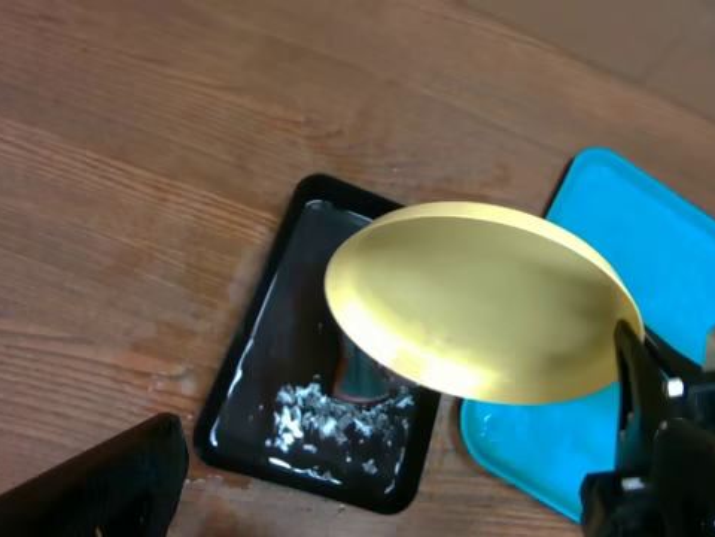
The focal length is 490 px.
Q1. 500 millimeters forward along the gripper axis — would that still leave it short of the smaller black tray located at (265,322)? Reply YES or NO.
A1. NO

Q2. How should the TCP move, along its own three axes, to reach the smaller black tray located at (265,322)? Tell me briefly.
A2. Go 5.6 inches left, 6.5 inches down and 12.0 inches forward.

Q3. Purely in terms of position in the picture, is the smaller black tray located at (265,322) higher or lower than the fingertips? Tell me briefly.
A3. The smaller black tray located at (265,322) is higher in the picture.

